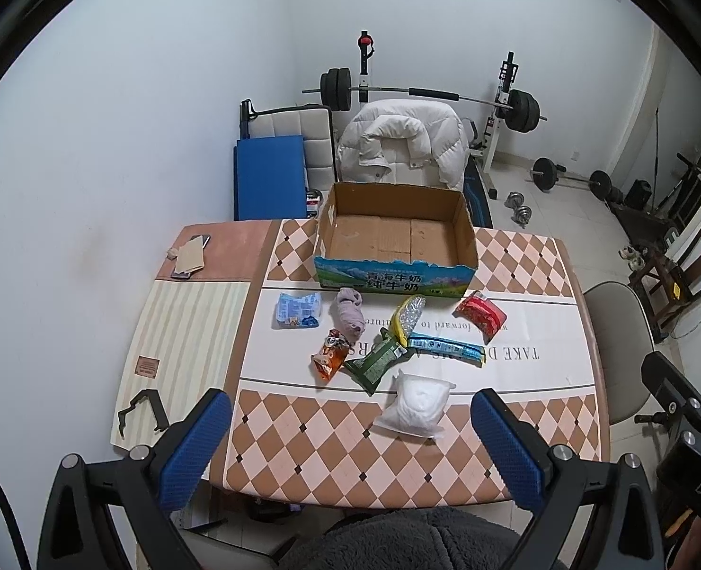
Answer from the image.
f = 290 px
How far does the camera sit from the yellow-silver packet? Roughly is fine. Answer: 60 cm
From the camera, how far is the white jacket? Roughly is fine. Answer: 119 cm
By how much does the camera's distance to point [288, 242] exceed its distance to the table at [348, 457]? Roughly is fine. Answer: 31 cm
